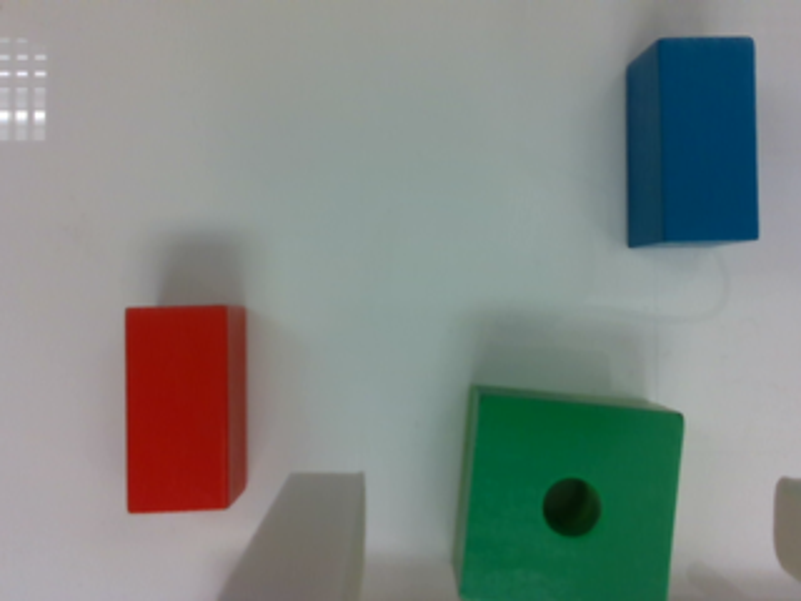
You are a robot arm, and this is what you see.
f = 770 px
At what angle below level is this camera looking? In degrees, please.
roughly 89 degrees
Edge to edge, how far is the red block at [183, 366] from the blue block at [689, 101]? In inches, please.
roughly 4.9 inches
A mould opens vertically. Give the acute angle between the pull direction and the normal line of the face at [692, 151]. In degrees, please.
roughly 1 degree
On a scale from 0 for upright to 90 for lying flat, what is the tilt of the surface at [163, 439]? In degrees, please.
roughly 89 degrees
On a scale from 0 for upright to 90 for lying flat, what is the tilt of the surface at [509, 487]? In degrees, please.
roughly 89 degrees
